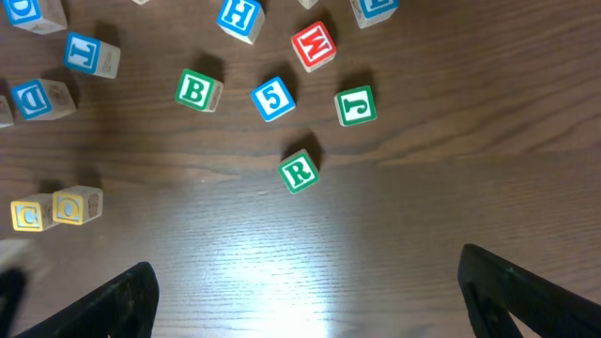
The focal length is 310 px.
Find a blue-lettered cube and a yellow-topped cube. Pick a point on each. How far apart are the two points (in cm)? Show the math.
Blue-lettered cube: at (272, 98), depth ≈ 26.9 cm
Yellow-topped cube: at (30, 207), depth ≈ 29.4 cm
Difference in the image plane ≈ 25.9 cm
Depth difference = 29.4 − 26.9 = 2.5 cm
Total distance = √(difference in the image plane² + depth difference²) = √(25.9² + 2.5²) = 26.0 cm
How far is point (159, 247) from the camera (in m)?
0.33
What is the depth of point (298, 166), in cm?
27.8
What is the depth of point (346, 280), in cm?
32.8
